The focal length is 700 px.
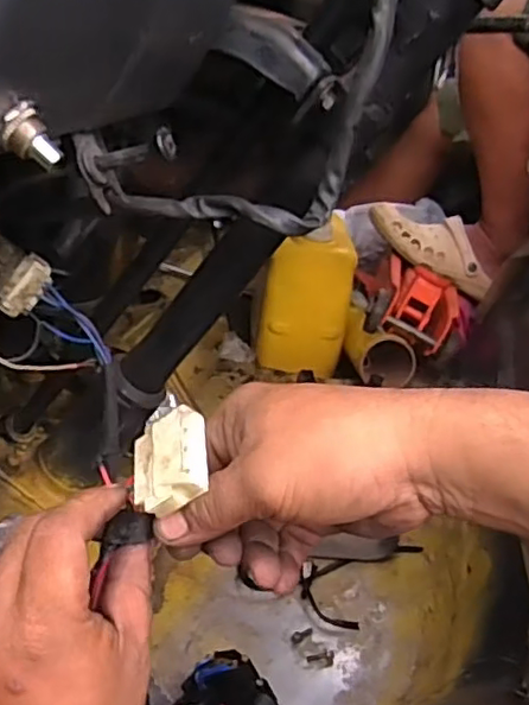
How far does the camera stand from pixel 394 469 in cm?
28.6

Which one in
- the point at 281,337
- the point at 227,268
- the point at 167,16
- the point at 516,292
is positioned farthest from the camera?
the point at 281,337

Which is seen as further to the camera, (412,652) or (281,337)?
(281,337)

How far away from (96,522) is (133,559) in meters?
0.040

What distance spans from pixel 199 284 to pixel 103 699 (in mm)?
352

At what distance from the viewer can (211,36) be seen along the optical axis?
43.5 cm

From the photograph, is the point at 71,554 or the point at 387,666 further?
the point at 387,666

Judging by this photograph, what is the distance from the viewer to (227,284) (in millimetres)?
571

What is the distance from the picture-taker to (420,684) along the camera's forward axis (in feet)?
2.085

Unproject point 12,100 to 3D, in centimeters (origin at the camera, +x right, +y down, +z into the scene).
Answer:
(-9.2, -9.0, 27.5)

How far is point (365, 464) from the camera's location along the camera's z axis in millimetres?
283

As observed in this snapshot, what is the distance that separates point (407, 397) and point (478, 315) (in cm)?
94.8

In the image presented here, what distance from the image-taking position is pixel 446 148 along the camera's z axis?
141.8 centimetres

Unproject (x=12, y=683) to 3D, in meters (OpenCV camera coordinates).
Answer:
(-0.099, 0.130, 0.264)

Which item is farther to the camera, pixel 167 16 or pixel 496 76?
pixel 496 76

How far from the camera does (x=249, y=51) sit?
44.9cm

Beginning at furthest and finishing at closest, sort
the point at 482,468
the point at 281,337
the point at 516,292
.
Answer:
the point at 281,337
the point at 516,292
the point at 482,468

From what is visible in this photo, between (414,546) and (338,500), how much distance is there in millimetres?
590

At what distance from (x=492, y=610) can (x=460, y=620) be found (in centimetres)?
5.3

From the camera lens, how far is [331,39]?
48.1 cm

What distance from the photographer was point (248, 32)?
17.71 inches

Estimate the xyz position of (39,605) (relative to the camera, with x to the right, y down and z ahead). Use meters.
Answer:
(-0.089, 0.100, 0.270)

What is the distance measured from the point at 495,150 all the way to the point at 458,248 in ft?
0.513
